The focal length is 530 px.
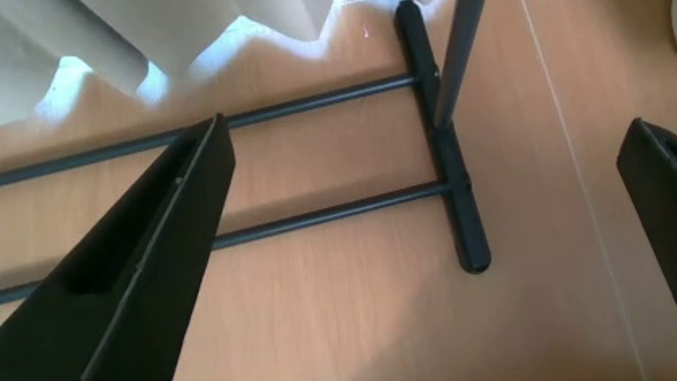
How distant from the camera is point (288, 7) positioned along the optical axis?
685 mm

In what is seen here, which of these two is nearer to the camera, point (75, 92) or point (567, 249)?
point (567, 249)

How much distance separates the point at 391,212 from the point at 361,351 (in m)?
0.188

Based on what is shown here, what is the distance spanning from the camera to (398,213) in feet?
2.408

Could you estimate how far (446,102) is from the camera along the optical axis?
23.74 inches

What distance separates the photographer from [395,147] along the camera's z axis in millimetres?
752

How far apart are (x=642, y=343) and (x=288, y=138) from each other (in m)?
0.556

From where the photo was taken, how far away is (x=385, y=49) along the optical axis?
0.786 metres

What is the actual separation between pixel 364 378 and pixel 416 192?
252mm

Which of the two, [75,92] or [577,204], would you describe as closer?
[577,204]

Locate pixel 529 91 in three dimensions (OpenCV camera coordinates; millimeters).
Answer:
(282, -147, 748)

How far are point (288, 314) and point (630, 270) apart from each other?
465 millimetres

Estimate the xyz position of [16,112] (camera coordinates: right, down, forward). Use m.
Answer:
(-0.454, -0.113, 0.790)

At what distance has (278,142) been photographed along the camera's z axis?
0.774 meters

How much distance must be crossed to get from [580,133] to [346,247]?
37.2 cm

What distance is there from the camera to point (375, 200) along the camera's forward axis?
2.380 ft

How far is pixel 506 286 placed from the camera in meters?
0.698

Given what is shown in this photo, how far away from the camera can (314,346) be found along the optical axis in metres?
0.713

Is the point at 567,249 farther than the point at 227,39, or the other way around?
the point at 227,39

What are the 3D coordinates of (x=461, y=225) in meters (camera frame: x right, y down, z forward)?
(0.163, 0.045, 0.690)

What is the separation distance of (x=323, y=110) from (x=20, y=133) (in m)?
0.454
